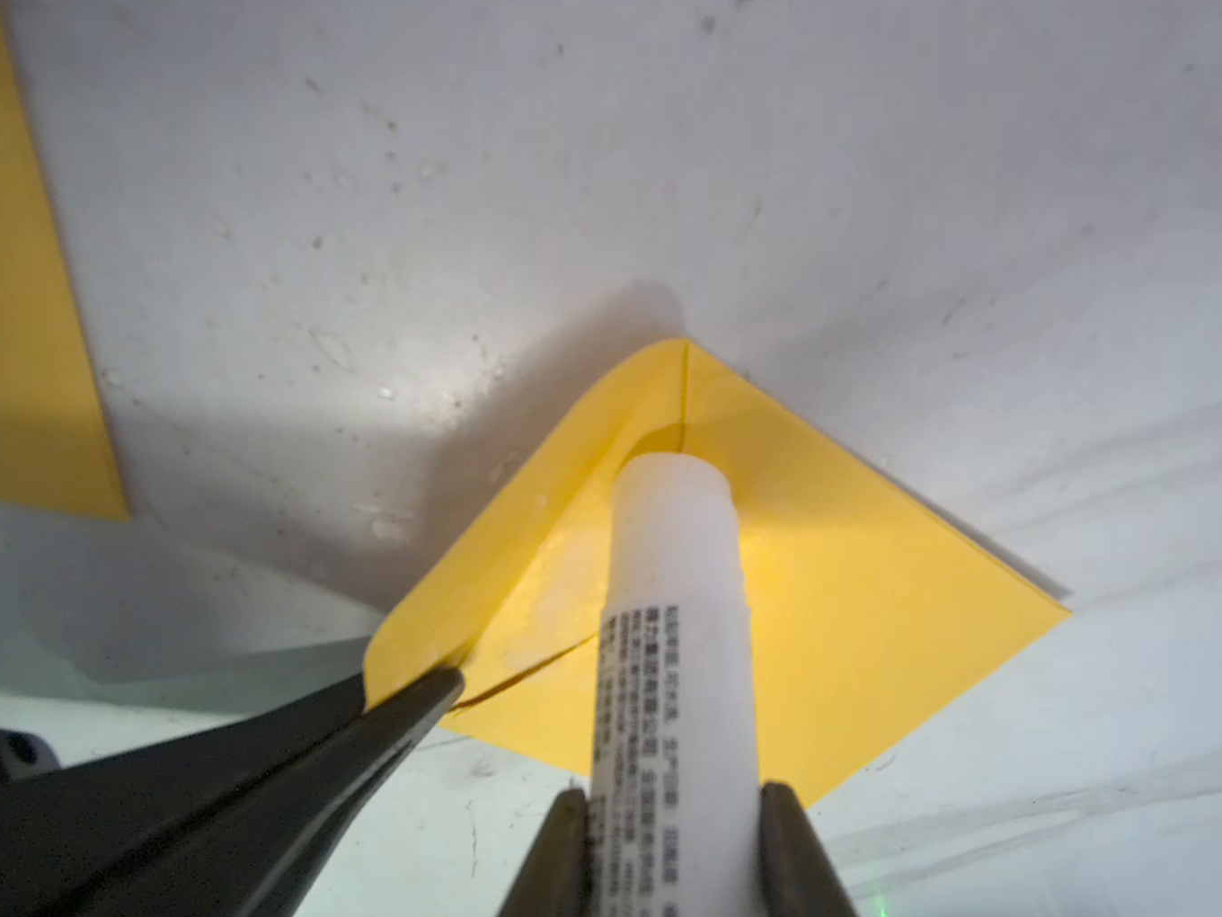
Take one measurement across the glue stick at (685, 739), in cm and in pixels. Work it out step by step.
Physical span ≈ 2.3 cm
Opposite edges: (593, 739), (755, 739)
Span in the image = 755 - 593 = 162 px
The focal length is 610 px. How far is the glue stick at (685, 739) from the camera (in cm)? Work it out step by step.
Depth = focal length × physical span / span in the image = 610 × 2.3 / 162 = 8.7 cm
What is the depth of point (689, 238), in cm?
9.2
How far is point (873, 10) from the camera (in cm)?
7.8
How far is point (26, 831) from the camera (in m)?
0.085
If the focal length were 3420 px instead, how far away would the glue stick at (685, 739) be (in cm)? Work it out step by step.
Depth = focal length × physical span / span in the image = 3420 × 2.3 / 162 = 48.6 cm
